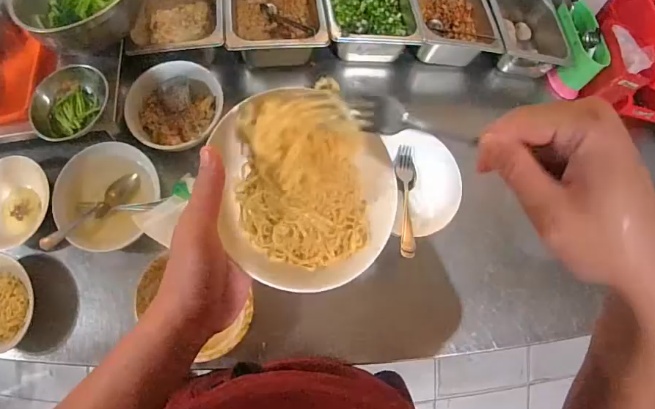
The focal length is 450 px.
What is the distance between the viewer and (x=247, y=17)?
73.2cm

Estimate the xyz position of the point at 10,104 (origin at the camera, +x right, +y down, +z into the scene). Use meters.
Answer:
(-0.489, -0.171, 0.575)

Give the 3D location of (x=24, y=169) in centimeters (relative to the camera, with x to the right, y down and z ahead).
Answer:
(-49.2, -6.5, 62.3)

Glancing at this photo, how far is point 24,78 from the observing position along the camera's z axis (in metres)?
0.578

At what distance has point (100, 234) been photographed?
0.618 m

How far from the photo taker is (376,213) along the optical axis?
0.371 metres

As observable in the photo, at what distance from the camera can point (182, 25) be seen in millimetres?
745

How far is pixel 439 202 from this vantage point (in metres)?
0.698

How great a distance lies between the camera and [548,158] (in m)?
0.212

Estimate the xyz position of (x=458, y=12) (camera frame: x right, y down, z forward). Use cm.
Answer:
(26.2, -35.9, 78.2)

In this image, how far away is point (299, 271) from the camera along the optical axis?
34.2 cm

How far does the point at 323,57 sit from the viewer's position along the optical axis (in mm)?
801
